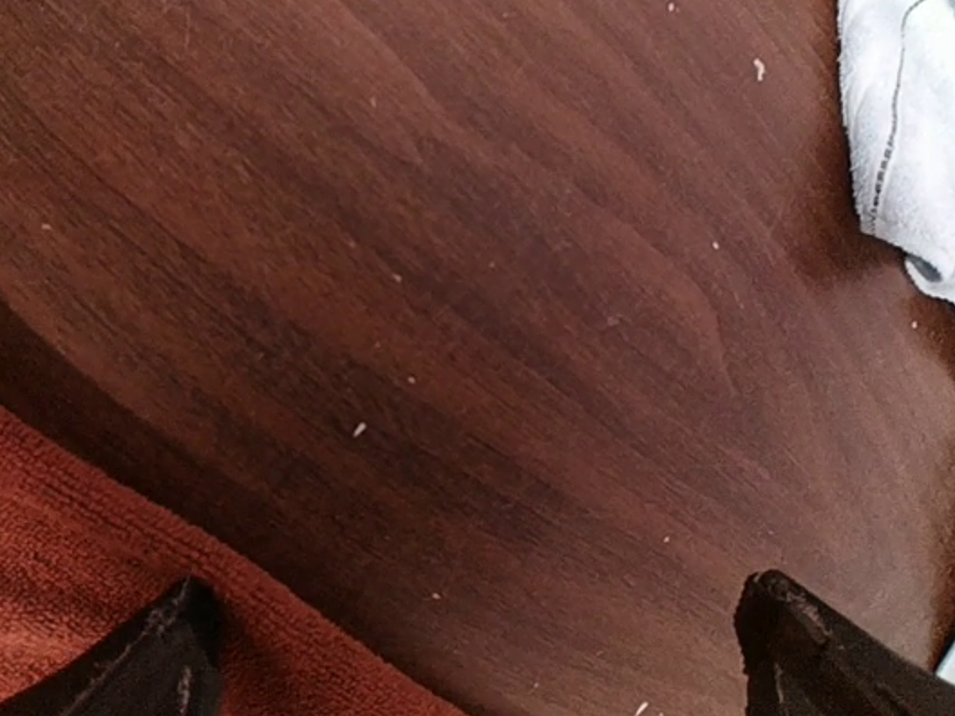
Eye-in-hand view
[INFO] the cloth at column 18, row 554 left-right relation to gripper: Left.
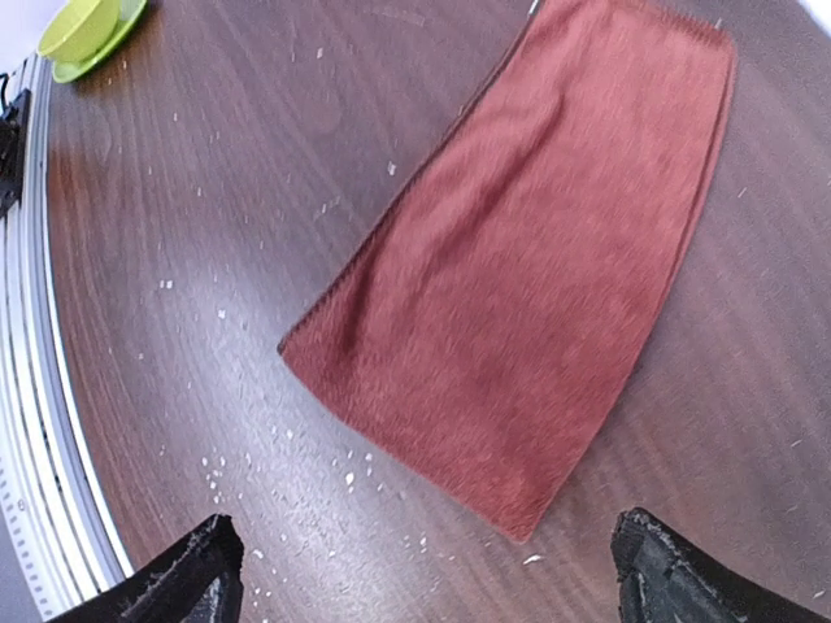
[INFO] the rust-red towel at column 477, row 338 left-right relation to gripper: Right.
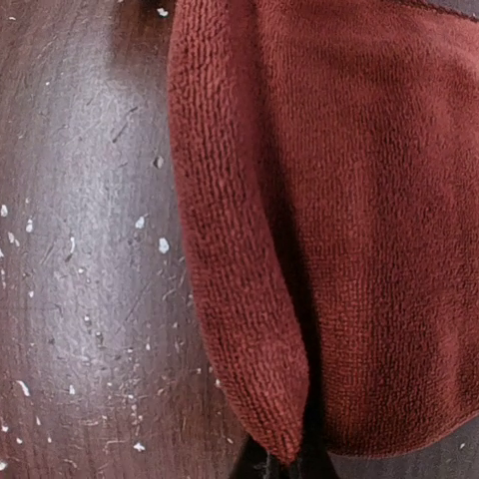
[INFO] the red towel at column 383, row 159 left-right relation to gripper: Right.
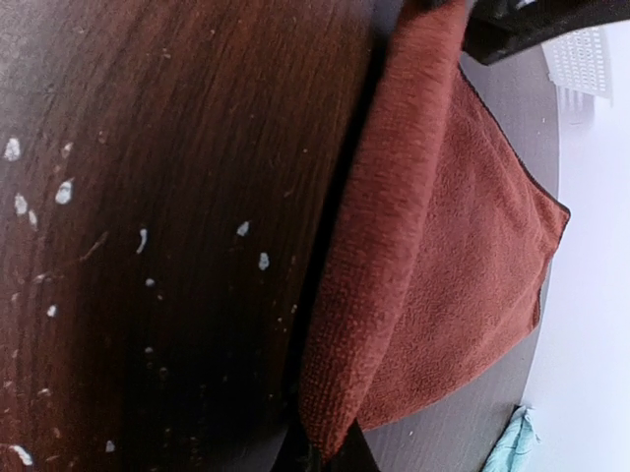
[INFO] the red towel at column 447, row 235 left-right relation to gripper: Right.
